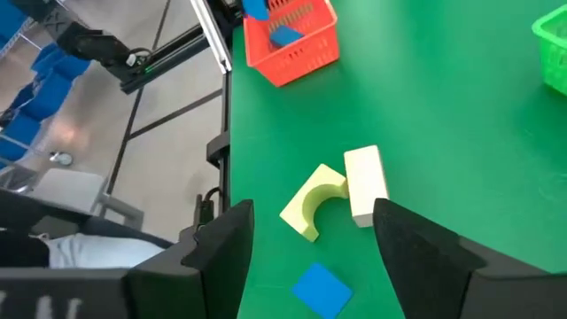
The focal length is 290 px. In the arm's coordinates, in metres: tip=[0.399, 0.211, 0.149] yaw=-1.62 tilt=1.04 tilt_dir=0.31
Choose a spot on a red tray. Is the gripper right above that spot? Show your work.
Red tray: at (292, 44)
Where the gripper would land: (396, 276)
Gap right in the image ≈ -0.050 m
Gap up in the image ≈ 0.238 m
Image right, in the arm's axes = (cos(yaw), sin(yaw)) = (cos(-1.62), sin(-1.62)) = (-0.049, -0.999)
Image up, in the arm's axes = (-sin(yaw), cos(yaw)) = (0.999, -0.049)
Move = gap right × image right + gap up × image up = -0.050 × (-0.049, -0.999) + 0.238 × (0.999, -0.049) = (0.240, 0.038) m
Goal = tip + move = (0.399, 0.211) + (0.240, 0.038) = (0.639, 0.249) m
Distance to move = √(0.240² + 0.038²) = 0.243 m
Lined up (within 0.02 m)? 0.243 ≥ 0.02, so no
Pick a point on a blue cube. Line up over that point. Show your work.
Blue cube: at (322, 290)
Where the gripper would land: (396, 276)
Gap right in the image ≈ -0.053 m
Gap up in the image ≈ -0.008 m
Image right, in the arm's axes = (cos(yaw), sin(yaw)) = (cos(-1.62), sin(-1.62)) = (-0.049, -0.999)
Image up, in the arm's axes = (-sin(yaw), cos(yaw)) = (0.999, -0.049)
Move = gap right × image right + gap up × image up = -0.053 × (-0.049, -0.999) + (-0.008) × (0.999, -0.049) = (-0.005, 0.053) m
Goal = tip + move = (0.399, 0.211) + (-0.005, 0.053) = (0.394, 0.264) m
Distance to move = √((-0.005)² + 0.053²) = 0.053 m
Lined up before the move (within 0.02 m)? 0.053 ≥ 0.02, so no
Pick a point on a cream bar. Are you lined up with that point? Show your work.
Cream bar: at (363, 184)
Where the gripper would land: (396, 276)
Gap right in the image ≈ -0.006 m
Gap up in the image ≈ 0.064 m
Image right, in the arm's axes = (cos(yaw), sin(yaw)) = (cos(-1.62), sin(-1.62)) = (-0.049, -0.999)
Image up, in the arm's axes = (-sin(yaw), cos(yaw)) = (0.999, -0.049)
Move = gap right × image right + gap up × image up = -0.006 × (-0.049, -0.999) + 0.064 × (0.999, -0.049) = (0.064, 0.003) m
Goal = tip + move = (0.399, 0.211) + (0.064, 0.003) = (0.463, 0.214) m
Distance to move = √(0.064² + 0.003²) = 0.064 m
Lined up (within 0.02 m)? 0.064 ≥ 0.02, so no
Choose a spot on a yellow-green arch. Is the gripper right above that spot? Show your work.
Yellow-green arch: at (315, 203)
Where the gripper would land: (396, 276)
Gap right in the image ≈ -0.055 m
Gap up in the image ≈ 0.066 m
Image right, in the arm's axes = (cos(yaw), sin(yaw)) = (cos(-1.62), sin(-1.62)) = (-0.049, -0.999)
Image up, in the arm's axes = (-sin(yaw), cos(yaw)) = (0.999, -0.049)
Move = gap right × image right + gap up × image up = -0.055 × (-0.049, -0.999) + 0.066 × (0.999, -0.049) = (0.069, 0.052) m
Goal = tip + move = (0.399, 0.211) + (0.069, 0.052) = (0.468, 0.263) m
Distance to move = √(0.069² + 0.052²) = 0.086 m
Lined up (within 0.02 m)? 0.086 ≥ 0.02, so no
